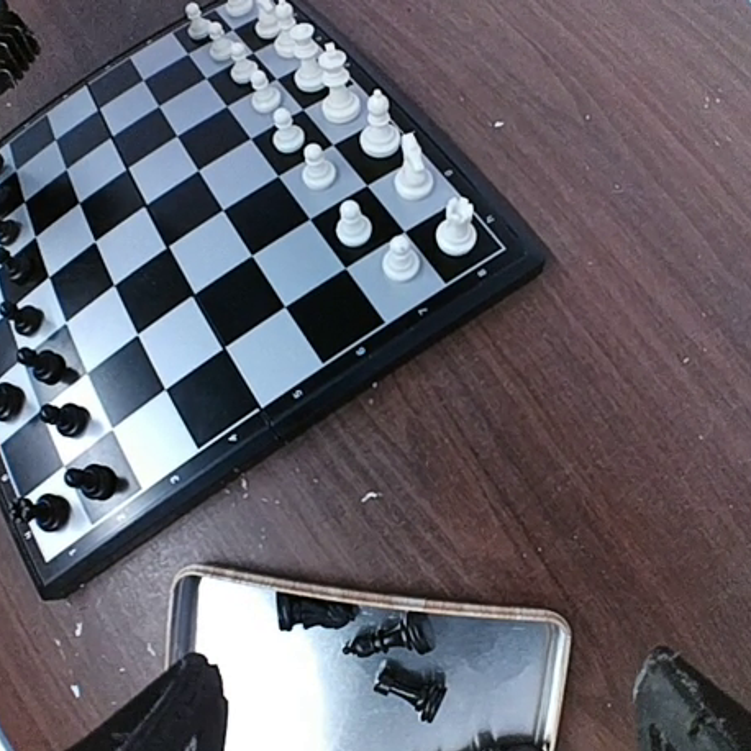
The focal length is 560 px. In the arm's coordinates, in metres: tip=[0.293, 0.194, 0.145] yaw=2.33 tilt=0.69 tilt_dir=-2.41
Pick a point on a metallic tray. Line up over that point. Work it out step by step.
Metallic tray: pixel (307, 709)
Where the gripper would land: (422, 612)
Error right in the image ≈ -0.050 m
Error up in the image ≈ -0.046 m
Image right, in the arm's axes = (cos(yaw), sin(yaw)) = (cos(2.33), sin(2.33)) = (-0.688, 0.725)
Image up, in the arm's axes = (-sin(yaw), cos(yaw)) = (-0.725, -0.688)
Move = error right · image right + error up · image up = -0.050 · (-0.688, 0.725) + (-0.046) · (-0.725, -0.688) = (0.068, -0.005) m
Target = tip + move = (0.293, 0.194) + (0.068, -0.005) = (0.361, 0.189) m
Distance to move = √(0.068² + (-0.005)²) = 0.068 m
Lined up before moving (within 0.02 m)? 0.068 ≥ 0.02, so no
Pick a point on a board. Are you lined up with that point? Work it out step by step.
Board: pixel (212, 318)
Where the gripper would land: (422, 612)
Error right in the image ≈ -0.091 m
Error up in the image ≈ 0.124 m
Image right, in the arm's axes = (cos(yaw), sin(yaw)) = (cos(2.33), sin(2.33)) = (-0.688, 0.725)
Image up, in the arm's axes = (-sin(yaw), cos(yaw)) = (-0.725, -0.688)
Move = error right · image right + error up · image up = -0.091 · (-0.688, 0.725) + 0.124 · (-0.725, -0.688) = (-0.027, -0.151) m
Target = tip + move = (0.293, 0.194) + (-0.027, -0.151) = (0.266, 0.043) m
Distance to move = √((-0.027)² + (-0.151)²) = 0.153 m
Lined up (within 0.02 m)? 0.153 ≥ 0.02, so no
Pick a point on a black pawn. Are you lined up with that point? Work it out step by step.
Black pawn: pixel (95, 482)
Where the gripper would land: (422, 612)
Error right in the image ≈ -0.140 m
Error up in the image ≈ 0.049 m
Image right, in the arm's axes = (cos(yaw), sin(yaw)) = (cos(2.33), sin(2.33)) = (-0.688, 0.725)
Image up, in the arm's axes = (-sin(yaw), cos(yaw)) = (-0.725, -0.688)
Move = error right · image right + error up · image up = -0.140 · (-0.688, 0.725) + 0.049 · (-0.725, -0.688) = (0.061, -0.135) m
Target = tip + move = (0.293, 0.194) + (0.061, -0.135) = (0.354, 0.059) m
Distance to move = √(0.061² + (-0.135)²) = 0.148 m
Lined up (within 0.02 m)? 0.148 ≥ 0.02, so no
